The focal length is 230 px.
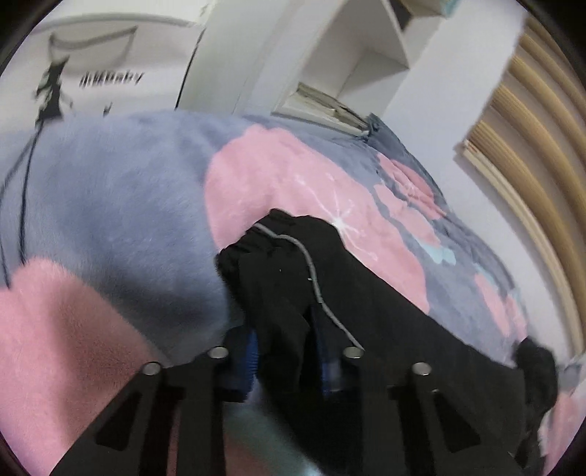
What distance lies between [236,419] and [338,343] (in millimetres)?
66

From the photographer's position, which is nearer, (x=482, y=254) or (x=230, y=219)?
(x=230, y=219)

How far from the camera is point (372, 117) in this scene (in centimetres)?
72.4

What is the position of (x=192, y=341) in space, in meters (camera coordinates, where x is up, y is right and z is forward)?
(-0.048, -0.049, 0.104)

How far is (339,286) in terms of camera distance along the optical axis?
12.7 cm

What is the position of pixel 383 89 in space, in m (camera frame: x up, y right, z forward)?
(0.622, 0.374, 0.661)

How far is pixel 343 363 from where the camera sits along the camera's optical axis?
0.228ft

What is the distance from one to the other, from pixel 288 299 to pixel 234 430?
77 millimetres

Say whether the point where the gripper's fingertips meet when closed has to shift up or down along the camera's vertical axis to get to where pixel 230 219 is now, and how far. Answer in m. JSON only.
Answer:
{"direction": "up", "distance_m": 0.057}

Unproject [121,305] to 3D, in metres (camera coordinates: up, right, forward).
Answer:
(-0.028, -0.084, 0.090)

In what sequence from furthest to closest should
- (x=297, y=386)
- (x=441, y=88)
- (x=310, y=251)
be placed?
1. (x=441, y=88)
2. (x=310, y=251)
3. (x=297, y=386)

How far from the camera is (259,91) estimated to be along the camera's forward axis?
1.064ft

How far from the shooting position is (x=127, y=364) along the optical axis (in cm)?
7.4

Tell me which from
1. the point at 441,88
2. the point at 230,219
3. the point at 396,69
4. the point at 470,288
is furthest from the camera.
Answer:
the point at 396,69

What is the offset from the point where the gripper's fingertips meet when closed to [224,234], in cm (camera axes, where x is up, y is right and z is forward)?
(4.6, -4.4, 2.4)

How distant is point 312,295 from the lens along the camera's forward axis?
12.2 cm

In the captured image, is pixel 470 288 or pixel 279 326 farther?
pixel 470 288

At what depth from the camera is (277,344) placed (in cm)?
10.8

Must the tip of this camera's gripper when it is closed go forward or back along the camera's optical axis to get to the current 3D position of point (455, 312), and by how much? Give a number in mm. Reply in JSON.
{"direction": "forward", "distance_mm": 140}

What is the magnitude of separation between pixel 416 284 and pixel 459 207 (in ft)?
2.105

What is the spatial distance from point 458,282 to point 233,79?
573 mm

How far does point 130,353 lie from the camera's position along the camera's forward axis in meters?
0.078

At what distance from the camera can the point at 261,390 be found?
10.1 centimetres

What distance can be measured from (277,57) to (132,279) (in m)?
0.391

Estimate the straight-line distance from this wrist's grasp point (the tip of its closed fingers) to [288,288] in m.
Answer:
0.014

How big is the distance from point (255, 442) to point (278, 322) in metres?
0.068

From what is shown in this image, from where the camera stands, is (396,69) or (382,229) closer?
(382,229)
